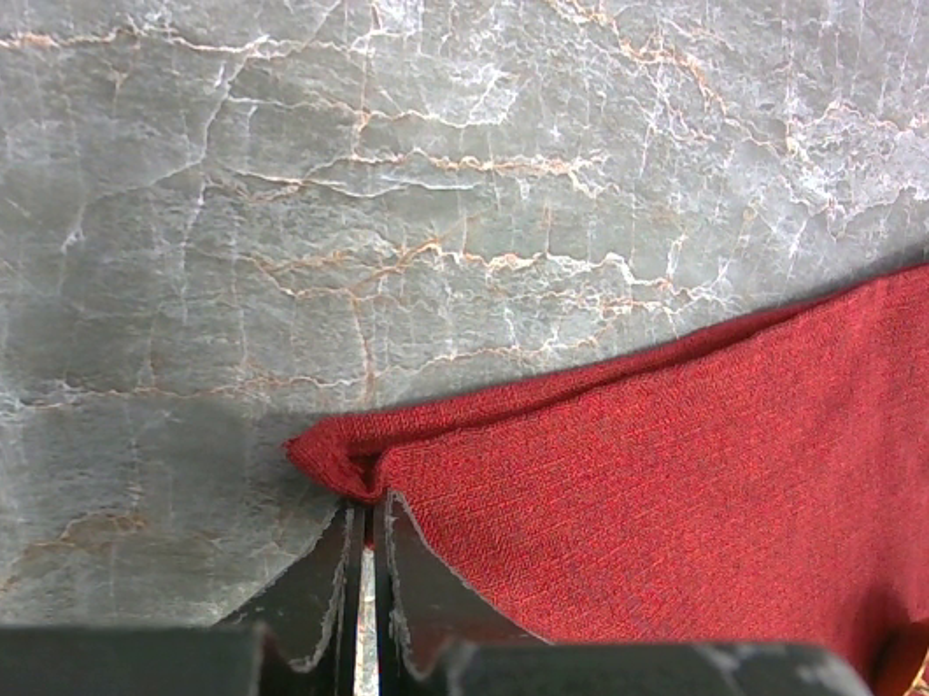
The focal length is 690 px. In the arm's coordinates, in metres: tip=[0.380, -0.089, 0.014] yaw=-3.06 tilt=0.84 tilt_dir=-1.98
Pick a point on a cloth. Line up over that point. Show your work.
Cloth: pixel (721, 482)
Spot straight below the gripper: (362, 504)
Error right in the picture ≈ 0.123 m
Error up in the picture ≈ -0.010 m (measured parallel to the ground, though from here the point appears above the landing spot)
Picture right, in the arm's axes = (cos(yaw), sin(yaw)) = (cos(-3.06), sin(-3.06)) = (-0.997, -0.082)
Picture up, in the arm's axes = (-sin(yaw), cos(yaw)) = (0.082, -0.997)
Move = error right × picture right + error up × picture up = 0.123 × (-0.997, -0.082) + (-0.010) × (0.082, -0.997) = (-0.123, 0.000) m
New position = tip + move = (0.380, -0.089) + (-0.123, 0.000) = (0.257, -0.089) m
Distance to move = √((-0.123)² + 0.000²) = 0.123 m
Lined up already (within 0.02 m)? 0.123 ≥ 0.02, so no
